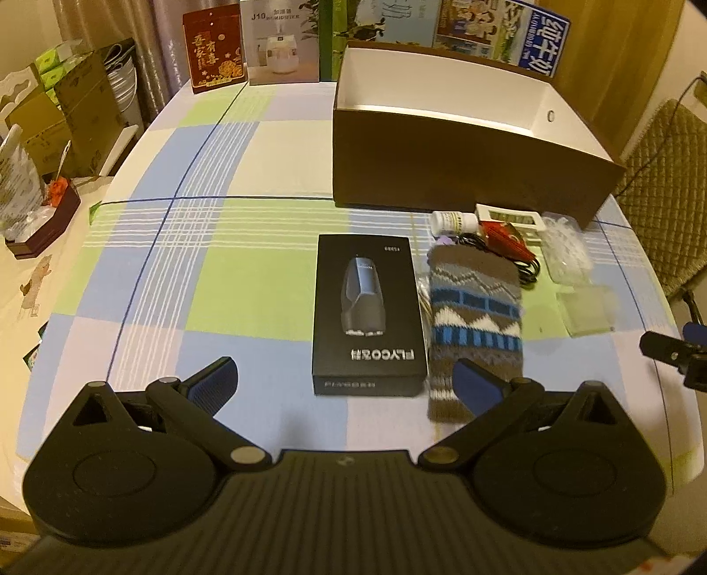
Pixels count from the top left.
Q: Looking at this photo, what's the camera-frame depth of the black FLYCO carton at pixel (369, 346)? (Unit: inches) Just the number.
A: 8.7
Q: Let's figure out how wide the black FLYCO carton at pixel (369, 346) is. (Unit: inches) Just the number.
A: 3.0
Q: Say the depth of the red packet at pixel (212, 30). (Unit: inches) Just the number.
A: 16.7
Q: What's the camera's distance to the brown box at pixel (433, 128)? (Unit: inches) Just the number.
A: 10.6
